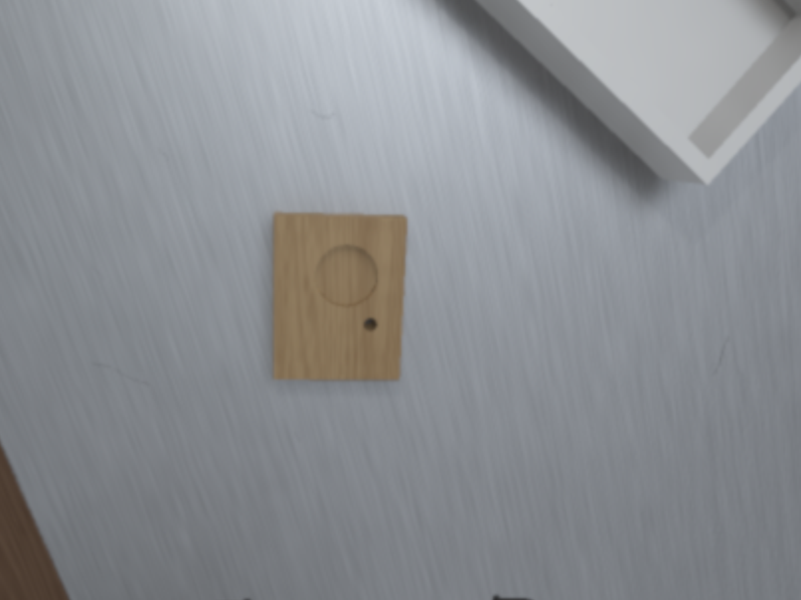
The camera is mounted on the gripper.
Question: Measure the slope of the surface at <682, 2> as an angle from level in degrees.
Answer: 0

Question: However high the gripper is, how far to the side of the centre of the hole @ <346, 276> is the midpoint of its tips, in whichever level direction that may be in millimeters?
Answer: 37

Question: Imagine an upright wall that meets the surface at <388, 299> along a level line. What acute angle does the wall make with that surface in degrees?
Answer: 90

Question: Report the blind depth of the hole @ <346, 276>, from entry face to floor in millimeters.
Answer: 4

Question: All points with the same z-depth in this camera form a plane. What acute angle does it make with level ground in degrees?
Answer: 15

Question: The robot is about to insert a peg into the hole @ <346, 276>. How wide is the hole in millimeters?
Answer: 28

